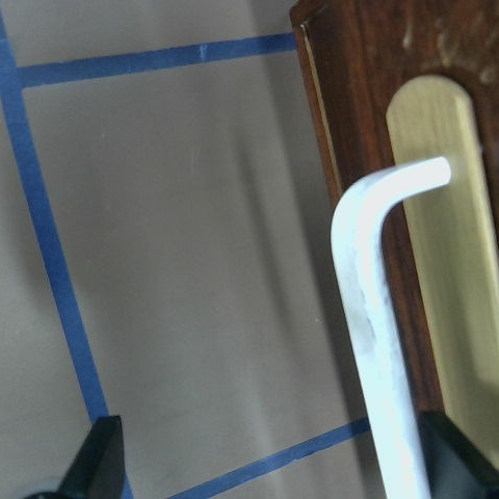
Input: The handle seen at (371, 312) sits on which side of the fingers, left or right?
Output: Right.
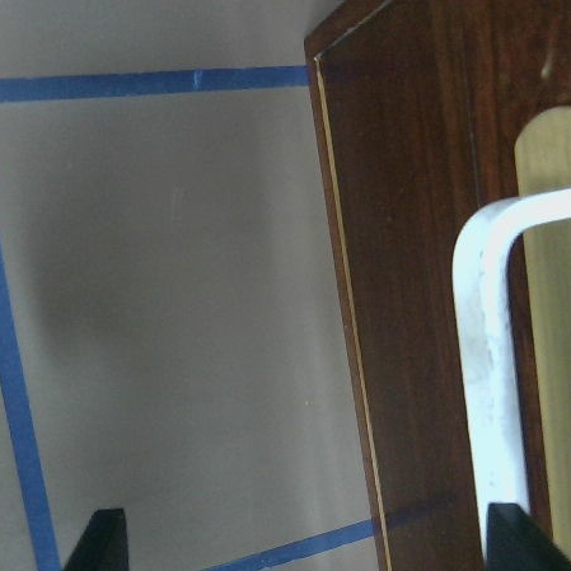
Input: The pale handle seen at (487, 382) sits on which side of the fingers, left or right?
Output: Right.
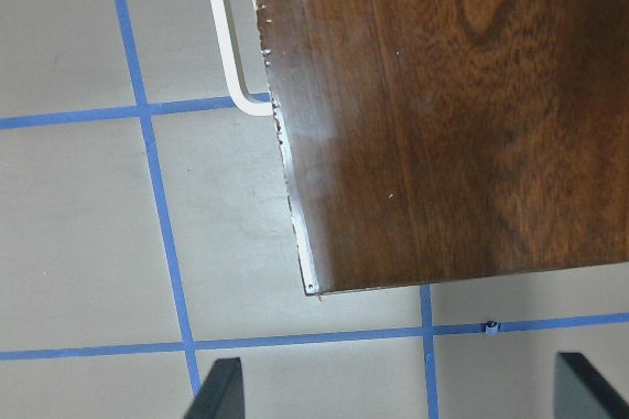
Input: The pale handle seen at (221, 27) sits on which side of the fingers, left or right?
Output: Left.
